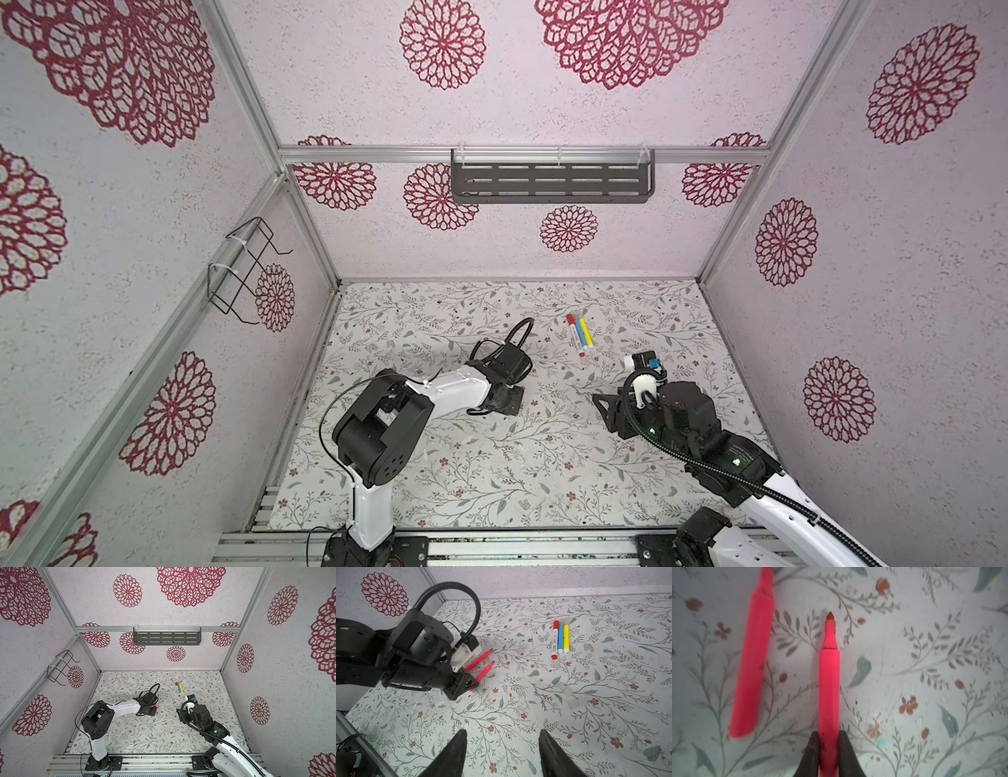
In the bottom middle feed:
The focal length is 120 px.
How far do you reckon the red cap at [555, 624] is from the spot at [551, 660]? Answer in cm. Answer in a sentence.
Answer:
Going straight from the red cap at [555, 624] to the spot at [551, 660] covers 12.8 cm.
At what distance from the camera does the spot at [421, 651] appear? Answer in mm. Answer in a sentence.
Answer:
The distance between the lens and the spot at [421, 651] is 181 mm.
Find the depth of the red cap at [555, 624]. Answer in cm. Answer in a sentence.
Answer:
The depth of the red cap at [555, 624] is 39.3 cm.
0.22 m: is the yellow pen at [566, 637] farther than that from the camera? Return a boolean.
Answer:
True
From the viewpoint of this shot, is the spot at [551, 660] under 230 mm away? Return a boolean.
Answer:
False
